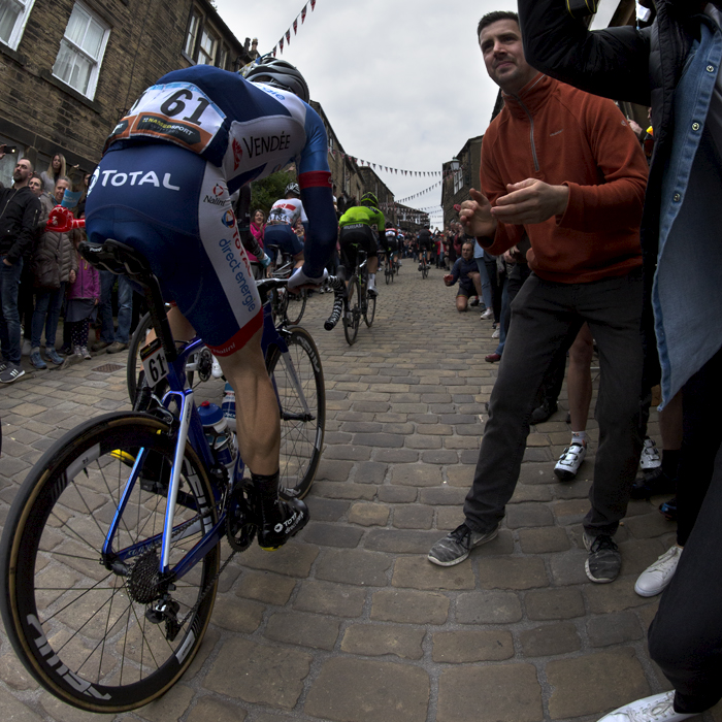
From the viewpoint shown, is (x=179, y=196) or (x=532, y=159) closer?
(x=179, y=196)

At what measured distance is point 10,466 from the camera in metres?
3.34

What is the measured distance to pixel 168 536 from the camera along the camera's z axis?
1.59m

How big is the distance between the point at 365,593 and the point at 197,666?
696 mm

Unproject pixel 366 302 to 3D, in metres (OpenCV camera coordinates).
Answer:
(0.09, -0.92, 8.12)

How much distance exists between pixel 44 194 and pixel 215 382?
375 cm

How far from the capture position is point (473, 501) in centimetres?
238

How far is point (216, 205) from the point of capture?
1680mm

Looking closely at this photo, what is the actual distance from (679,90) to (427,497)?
2.27 metres

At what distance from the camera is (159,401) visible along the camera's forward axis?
1.79 m

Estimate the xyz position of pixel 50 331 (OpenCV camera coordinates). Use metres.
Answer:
(-3.70, -0.35, 6.11)

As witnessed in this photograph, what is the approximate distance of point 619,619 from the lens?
1.93 metres

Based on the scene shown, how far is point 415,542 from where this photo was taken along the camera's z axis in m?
2.51

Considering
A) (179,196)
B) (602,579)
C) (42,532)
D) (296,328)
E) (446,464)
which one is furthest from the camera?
(446,464)

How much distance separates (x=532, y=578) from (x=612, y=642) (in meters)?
0.41

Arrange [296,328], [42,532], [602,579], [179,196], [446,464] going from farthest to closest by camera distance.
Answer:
[446,464], [296,328], [602,579], [179,196], [42,532]

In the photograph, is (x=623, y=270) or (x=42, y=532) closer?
(x=42, y=532)

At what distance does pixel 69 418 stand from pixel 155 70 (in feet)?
42.3

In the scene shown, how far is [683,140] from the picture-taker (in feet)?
4.01

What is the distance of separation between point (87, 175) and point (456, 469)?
31.7 feet

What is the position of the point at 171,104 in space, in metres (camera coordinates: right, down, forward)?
(-0.60, -0.81, 1.62)

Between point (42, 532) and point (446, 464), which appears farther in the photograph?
point (446, 464)

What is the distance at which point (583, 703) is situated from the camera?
159 cm
